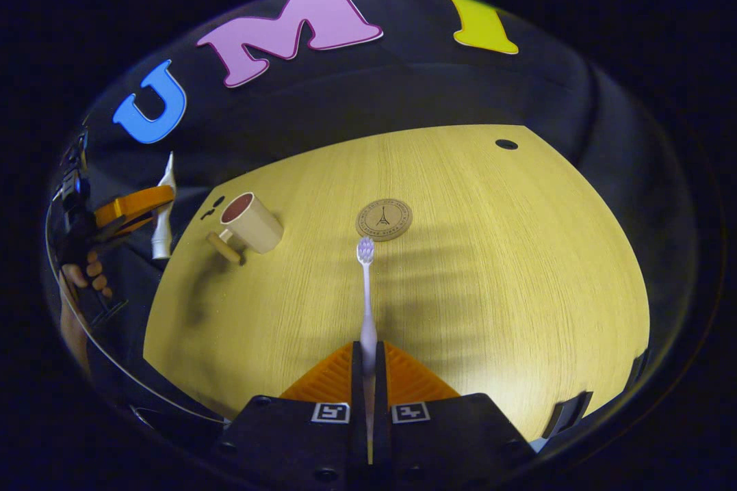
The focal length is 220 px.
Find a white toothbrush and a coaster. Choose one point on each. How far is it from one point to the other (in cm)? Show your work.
White toothbrush: at (366, 245), depth ≈ 17.7 cm
Coaster: at (384, 219), depth ≈ 35.3 cm
Difference across the image ≈ 6.3 cm
Depth difference = 35.3 − 17.7 = 17.6 cm
Total distance = √(difference across the image² + depth difference²) = √(6.3² + 17.6²) = 18.7 cm
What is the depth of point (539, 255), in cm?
23.4
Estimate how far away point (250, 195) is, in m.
0.35
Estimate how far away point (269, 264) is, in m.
0.38
